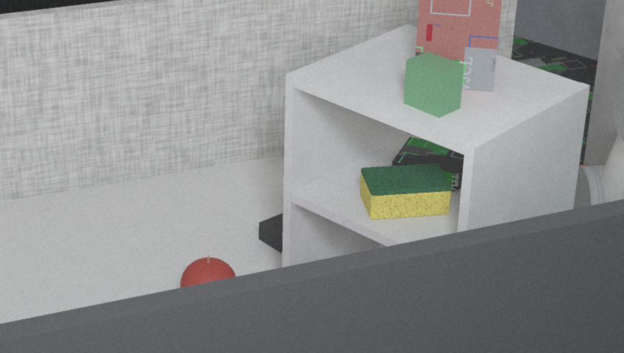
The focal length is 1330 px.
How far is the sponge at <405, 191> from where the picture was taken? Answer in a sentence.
The depth is 5.2 feet.
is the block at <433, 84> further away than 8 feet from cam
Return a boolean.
False
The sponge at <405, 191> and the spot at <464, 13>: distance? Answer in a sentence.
They're about 0.7 feet apart.
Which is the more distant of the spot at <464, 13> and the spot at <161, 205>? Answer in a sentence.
That would be the spot at <161, 205>.
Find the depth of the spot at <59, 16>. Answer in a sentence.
It's 6.1 feet away.
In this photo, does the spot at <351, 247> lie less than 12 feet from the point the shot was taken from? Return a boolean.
True
